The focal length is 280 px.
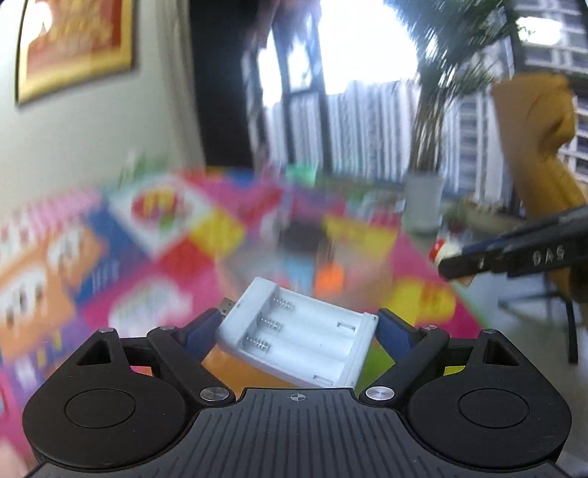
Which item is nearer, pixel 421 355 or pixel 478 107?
pixel 421 355

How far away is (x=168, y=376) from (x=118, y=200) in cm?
65.1

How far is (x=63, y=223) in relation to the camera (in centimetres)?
47.4

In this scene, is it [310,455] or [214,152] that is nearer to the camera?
[310,455]

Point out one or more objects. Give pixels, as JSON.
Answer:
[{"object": "white battery charger", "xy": [296, 338]}, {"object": "potted plant", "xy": [424, 200]}, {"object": "mustard chair", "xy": [536, 147]}]

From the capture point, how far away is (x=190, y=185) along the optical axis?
2.283 ft

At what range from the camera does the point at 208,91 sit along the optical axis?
1.332 meters

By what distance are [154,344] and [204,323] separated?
4.2 cm

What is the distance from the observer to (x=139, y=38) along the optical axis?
1.030 meters

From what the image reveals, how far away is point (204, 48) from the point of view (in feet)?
4.080

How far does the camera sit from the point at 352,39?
213.2 centimetres

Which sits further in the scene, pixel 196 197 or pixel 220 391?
pixel 196 197

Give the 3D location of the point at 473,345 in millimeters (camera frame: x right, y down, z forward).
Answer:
(64, 38, 80)

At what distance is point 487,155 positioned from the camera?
5.088 feet

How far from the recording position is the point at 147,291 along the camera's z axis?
0.457 m

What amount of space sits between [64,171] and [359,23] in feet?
8.601

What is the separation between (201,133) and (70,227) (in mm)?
1055

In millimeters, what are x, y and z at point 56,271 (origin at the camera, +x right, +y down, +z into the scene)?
(-473, 64, 405)
